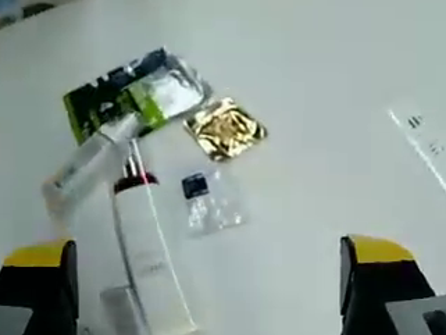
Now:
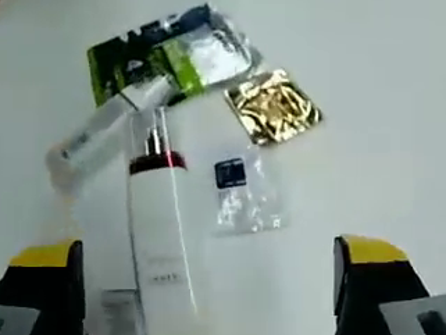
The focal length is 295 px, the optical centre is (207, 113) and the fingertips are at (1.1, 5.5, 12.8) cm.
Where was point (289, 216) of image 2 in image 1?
[248, 213]
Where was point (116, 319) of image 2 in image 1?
[117, 309]
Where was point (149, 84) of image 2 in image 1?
[120, 121]
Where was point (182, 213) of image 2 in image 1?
[160, 220]
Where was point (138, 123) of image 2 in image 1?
[115, 153]
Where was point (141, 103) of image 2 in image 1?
[115, 137]
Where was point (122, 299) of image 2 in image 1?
[120, 293]
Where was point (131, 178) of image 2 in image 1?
[116, 196]
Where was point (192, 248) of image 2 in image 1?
[171, 247]
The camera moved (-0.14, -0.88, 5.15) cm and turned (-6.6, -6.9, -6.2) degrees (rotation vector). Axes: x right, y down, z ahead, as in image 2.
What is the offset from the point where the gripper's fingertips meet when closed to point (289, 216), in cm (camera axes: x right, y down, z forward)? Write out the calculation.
In image 1: (248, 213)
Lens distortion: large, but it has little effect on this depth
Without the rotation = (248, 213) rotated by (6.6, 6.9, 6.2) degrees = (274, 184)
Disparity in y = 184 - 216 = -32 px
Pixels from centre = 184 - 113 = 71 px
Depth = (focal length · move down - pixels from centre · move ahead) / disparity = (295 · (-0.88) - 71 · 5.15) / (-32) = (-259.6 - 365.65) / (-32) = -625.25 / (-32) = 19.5 cm
Right of the camera ≈ 5.8 cm
Down from the camera ≈ 7.3 cm
Offset = (right, down, depth) - fingertips = (5.8, 7.3, 19.5) - (1.1, 5.5, 12.8) = (4.7, 1.8, 6.7) cm
If I closed now, would that point be between the fingertips? no
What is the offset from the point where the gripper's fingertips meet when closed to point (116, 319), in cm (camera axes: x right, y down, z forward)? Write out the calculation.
In image 1: (117, 309)
Lens distortion: large, but it has little effect on this depth
Without the rotation = (117, 309) rotated by (6.6, 6.9, 6.2) degrees = (142, 251)
Disparity in y = 251 - 319 = -68 px
Pixels from centre = 251 - 113 = 138 px
Depth = (focal length · move down - pixels from centre · move ahead) / disparity = (295 · (-0.88) - 138 · 5.15) / (-68) = (-259.6 - 710.7) / (-68) = -970.3 / (-68) = 14.3 cm
Right of the camera ≈ -5.7 cm
Down from the camera ≈ 12.7 cm
Offset = (right, down, depth) - fingertips = (-5.7, 12.7, 14.3) - (1.1, 5.5, 12.8) = (-6.8, 7.2, 1.5) cm
If I closed now, would that point be between the fingertips? no
